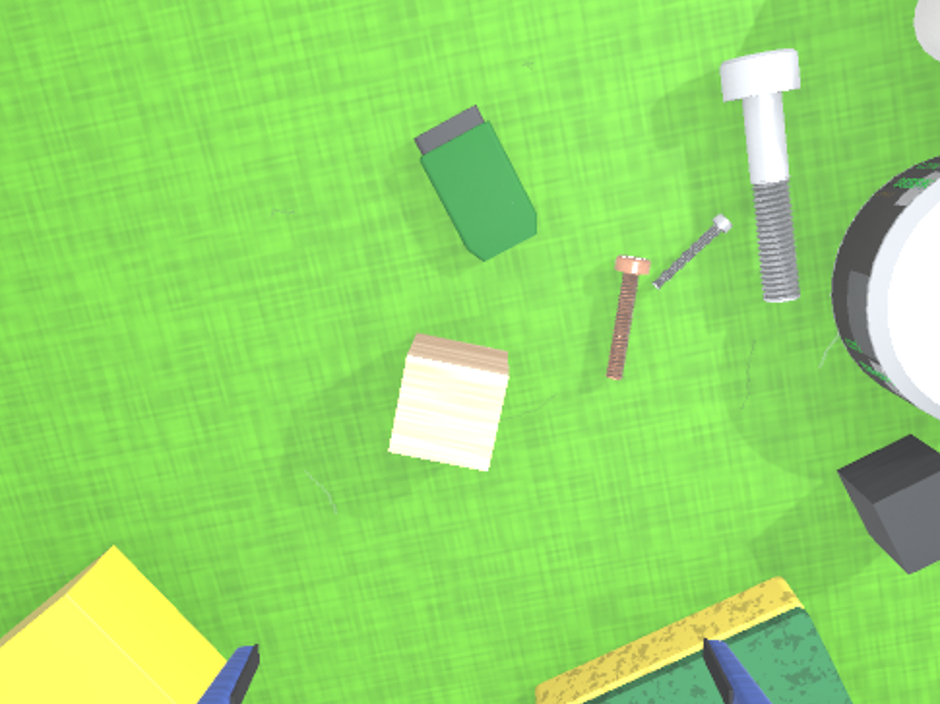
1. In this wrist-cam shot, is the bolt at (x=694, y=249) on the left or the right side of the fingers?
The bolt at (x=694, y=249) is positioned to the gripper's right.
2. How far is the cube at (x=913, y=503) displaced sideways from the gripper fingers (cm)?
The left/right displacement of the cube at (x=913, y=503) relative to the tool tip is 13.9 cm right.
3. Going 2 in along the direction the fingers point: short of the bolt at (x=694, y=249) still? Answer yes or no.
yes
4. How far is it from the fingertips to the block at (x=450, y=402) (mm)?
The block at (x=450, y=402) lies roughly 88 mm from the fingertips.
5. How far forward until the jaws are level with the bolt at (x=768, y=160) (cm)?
Ignoring sideways offset, the bolt at (x=768, y=160) is ahead of the fingertips along the tool axis by 9.1 cm.
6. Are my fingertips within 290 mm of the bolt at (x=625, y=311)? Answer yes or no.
yes
